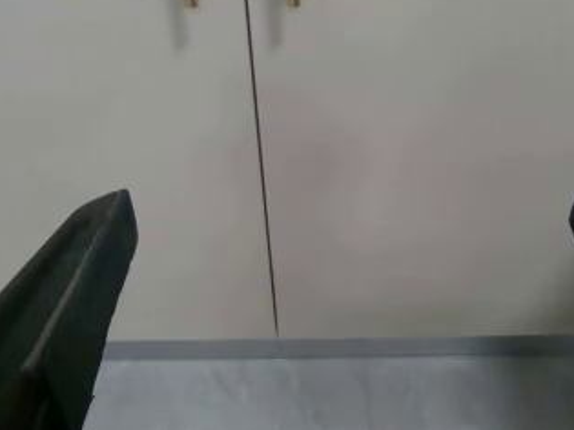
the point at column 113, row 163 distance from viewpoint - 54 cm
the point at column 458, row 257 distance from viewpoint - 61 cm
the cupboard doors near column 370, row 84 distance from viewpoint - 49 cm
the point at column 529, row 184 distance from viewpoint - 55 cm
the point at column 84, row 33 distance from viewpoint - 46 cm
